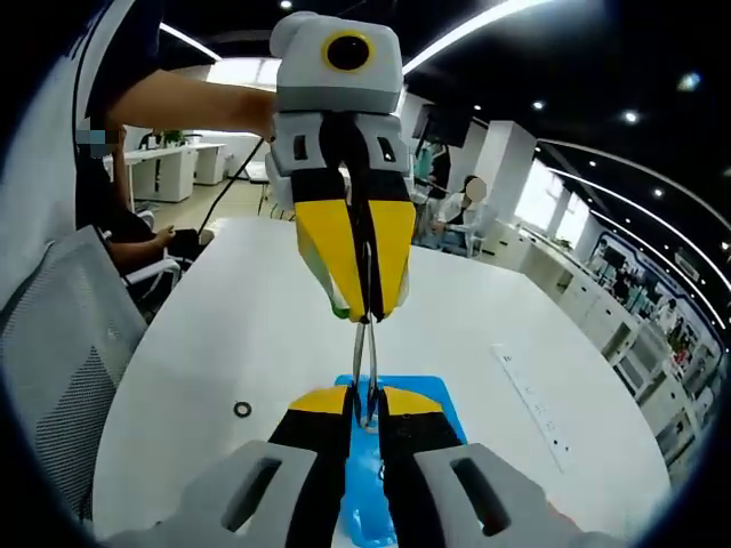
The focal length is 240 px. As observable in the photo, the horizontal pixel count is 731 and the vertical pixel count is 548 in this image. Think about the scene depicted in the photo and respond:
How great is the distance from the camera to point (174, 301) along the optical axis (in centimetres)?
28.0

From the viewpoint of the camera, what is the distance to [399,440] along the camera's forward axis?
0.225 ft

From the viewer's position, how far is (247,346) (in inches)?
10.74

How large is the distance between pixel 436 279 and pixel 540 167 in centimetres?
523.4

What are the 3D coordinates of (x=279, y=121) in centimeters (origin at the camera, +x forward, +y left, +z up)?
(11.4, 5.3, 9.4)

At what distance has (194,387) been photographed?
0.639 feet

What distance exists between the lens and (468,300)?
1.845 feet

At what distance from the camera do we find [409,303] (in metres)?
0.48

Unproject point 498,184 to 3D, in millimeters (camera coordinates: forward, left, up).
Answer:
(3335, -2152, 1572)

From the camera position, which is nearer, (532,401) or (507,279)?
(532,401)

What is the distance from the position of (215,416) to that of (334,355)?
0.17 metres

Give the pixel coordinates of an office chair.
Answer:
(69,378)

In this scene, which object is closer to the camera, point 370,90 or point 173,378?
point 370,90

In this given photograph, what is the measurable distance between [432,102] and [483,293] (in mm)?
4416

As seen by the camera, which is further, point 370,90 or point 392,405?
point 370,90

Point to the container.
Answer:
(442, 399)

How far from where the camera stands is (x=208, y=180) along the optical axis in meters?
3.10

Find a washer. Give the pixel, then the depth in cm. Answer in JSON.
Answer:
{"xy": [242, 409], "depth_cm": 20.0}

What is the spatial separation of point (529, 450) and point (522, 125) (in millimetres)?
4581

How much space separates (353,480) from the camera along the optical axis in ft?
0.52
